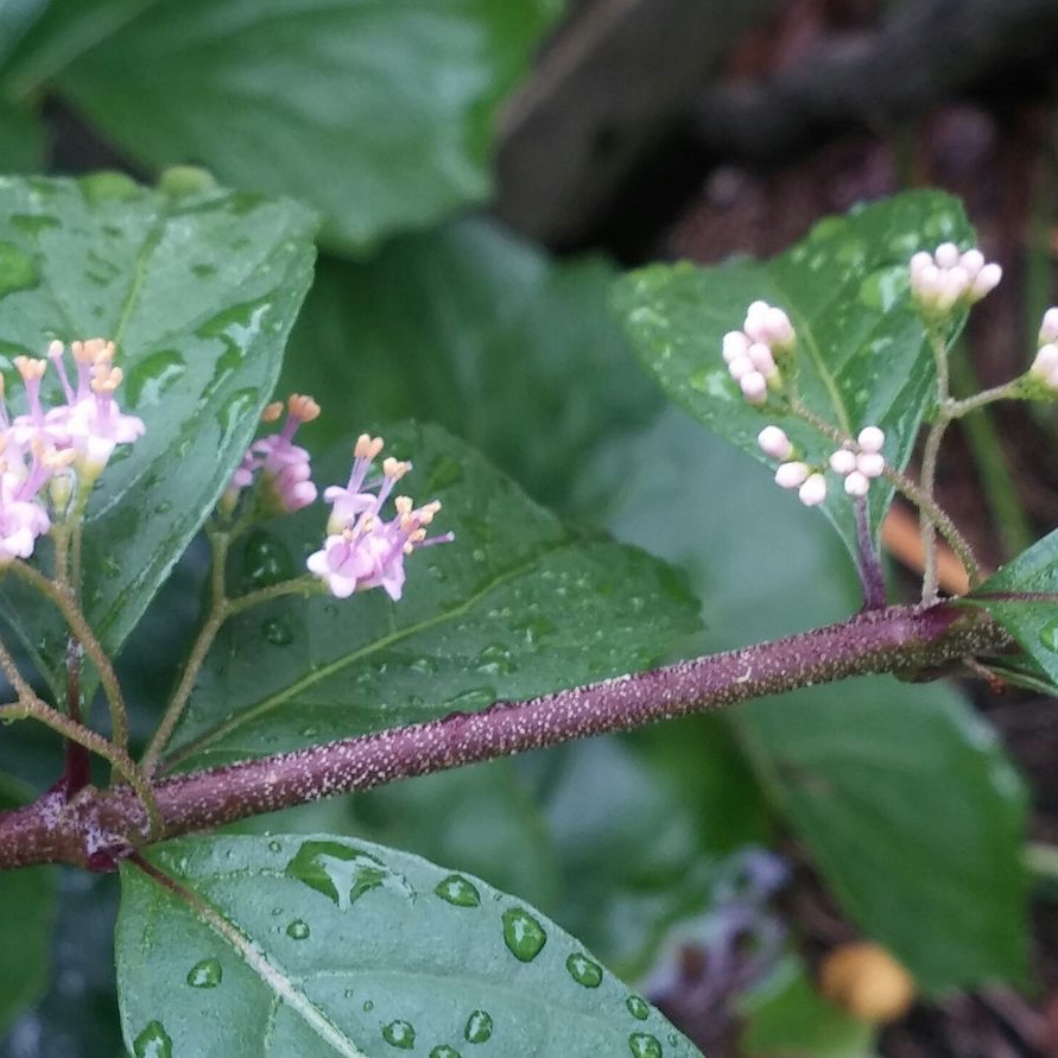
Estimate the camera's range to the spot at pixel x=480, y=494. (Unit: m) Return JSON.
Answer:
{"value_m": 0.146}
For this image, determine the depth of the central leaf midrib at x=360, y=654. (Unit: m) Return JSON.
Answer:
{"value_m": 0.136}
I'd like the distance from the camera to the thin green stem at x=904, y=491. (Unit: m) Return JSON.
Answer:
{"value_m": 0.124}
Estimate the true distance between the spot at pixel x=480, y=494 and the central leaf midrib at x=360, y=654. (Unit: m) Return JSON.
Answer:
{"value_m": 0.017}
If I'm looking through this camera, how far away is the spot at pixel x=515, y=641 in m? Return JSON.
Answer:
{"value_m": 0.135}
Where along the depth axis is the spot at pixel x=318, y=875, counting from the camera in m? Return JSON.
Answer:
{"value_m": 0.122}
I'd like the distance from the camera to the spot at pixel x=424, y=755. (Unit: m) Return JSON.
Answer:
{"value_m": 0.125}
